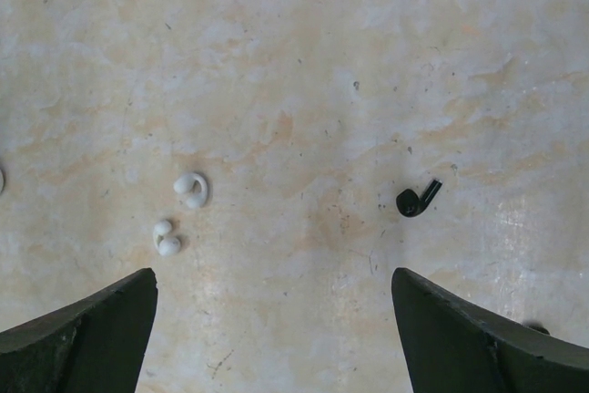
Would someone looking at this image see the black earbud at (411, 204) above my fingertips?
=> yes
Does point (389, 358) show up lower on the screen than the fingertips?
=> yes
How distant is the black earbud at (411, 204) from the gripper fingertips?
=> 5.4 inches
